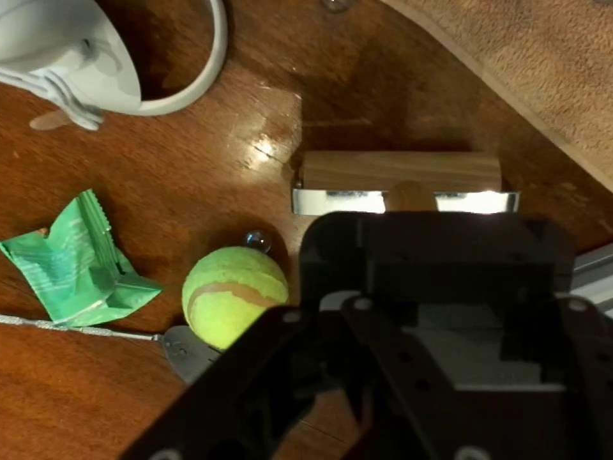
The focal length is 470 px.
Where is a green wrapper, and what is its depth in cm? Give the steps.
Location: (81, 265)
Edge pixels: (50, 227), (116, 320)
Span in the image = √((116 − 50)² + (320 − 227)²) = 114 px
True span ≈ 6.6 cm
Distance = focal length × true span ÷ span in the image = 470 × 6.6 ÷ 114 = 27.2 cm
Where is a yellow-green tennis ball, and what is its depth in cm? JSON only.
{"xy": [230, 294], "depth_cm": 26.3}
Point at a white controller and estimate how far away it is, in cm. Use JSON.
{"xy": [61, 57], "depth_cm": 19.5}
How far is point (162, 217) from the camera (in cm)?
30.3
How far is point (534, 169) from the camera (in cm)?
31.5
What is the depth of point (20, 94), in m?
0.271
